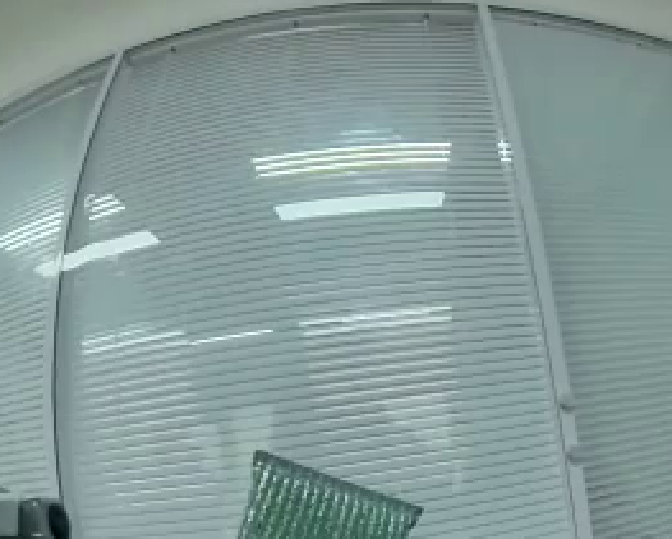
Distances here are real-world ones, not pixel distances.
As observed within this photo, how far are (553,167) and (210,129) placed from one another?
32.88 inches

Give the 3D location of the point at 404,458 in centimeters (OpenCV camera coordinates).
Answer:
(10.5, 33.3, 63.4)

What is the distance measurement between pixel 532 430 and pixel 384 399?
0.29m

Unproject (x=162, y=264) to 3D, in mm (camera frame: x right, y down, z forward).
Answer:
(-378, -23, 908)

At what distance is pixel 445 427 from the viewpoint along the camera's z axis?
639mm

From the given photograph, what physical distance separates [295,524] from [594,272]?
81.0cm

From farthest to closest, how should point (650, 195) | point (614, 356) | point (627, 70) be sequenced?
point (627, 70) > point (650, 195) > point (614, 356)

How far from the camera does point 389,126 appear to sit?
3.106ft

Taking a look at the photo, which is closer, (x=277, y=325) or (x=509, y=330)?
(x=509, y=330)

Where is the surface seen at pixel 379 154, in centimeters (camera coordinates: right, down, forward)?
(8.7, -26.1, 91.5)

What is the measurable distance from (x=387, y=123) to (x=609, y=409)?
827 millimetres

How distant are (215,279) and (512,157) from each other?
0.69m

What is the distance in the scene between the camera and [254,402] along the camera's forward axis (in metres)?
0.74

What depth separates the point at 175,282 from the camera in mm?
882

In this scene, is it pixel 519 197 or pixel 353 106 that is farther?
pixel 353 106

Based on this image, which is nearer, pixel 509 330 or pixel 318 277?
pixel 509 330

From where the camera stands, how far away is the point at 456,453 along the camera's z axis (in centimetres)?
61.6

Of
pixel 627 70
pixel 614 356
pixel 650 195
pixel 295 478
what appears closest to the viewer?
pixel 295 478

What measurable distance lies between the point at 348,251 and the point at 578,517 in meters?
0.70

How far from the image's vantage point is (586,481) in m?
0.55

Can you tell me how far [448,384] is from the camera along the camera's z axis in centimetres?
67.2

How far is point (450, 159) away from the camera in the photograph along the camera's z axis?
880mm

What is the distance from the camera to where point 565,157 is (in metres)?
0.85
